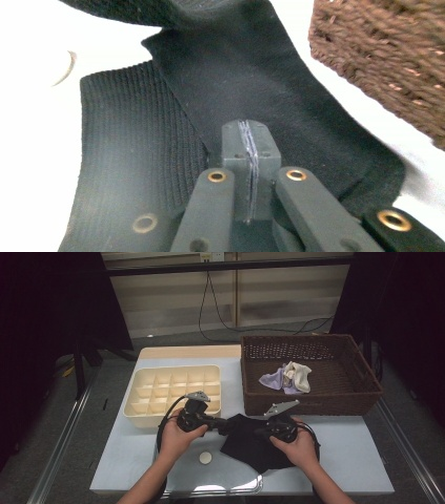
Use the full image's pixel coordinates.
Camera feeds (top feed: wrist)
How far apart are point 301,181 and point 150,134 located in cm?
7.9

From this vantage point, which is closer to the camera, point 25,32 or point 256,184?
point 256,184

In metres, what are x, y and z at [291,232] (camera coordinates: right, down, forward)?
(0.019, 0.030, 0.064)

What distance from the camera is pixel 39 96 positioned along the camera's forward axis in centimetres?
16.4

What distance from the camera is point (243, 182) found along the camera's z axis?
0.07 metres

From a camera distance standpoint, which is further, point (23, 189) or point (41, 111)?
point (41, 111)

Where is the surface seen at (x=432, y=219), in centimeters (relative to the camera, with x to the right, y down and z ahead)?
(8.9, 3.9, 9.6)

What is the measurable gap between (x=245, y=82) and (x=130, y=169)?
7.2cm

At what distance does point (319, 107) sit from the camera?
0.345 ft

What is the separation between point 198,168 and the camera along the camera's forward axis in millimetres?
103

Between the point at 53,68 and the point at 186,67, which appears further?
the point at 53,68

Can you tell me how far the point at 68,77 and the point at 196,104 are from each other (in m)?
0.11

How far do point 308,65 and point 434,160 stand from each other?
75 mm

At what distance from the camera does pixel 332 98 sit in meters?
0.12

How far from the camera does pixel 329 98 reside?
4.45 inches

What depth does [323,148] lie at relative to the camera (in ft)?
0.31

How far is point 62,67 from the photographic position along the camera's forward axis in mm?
167
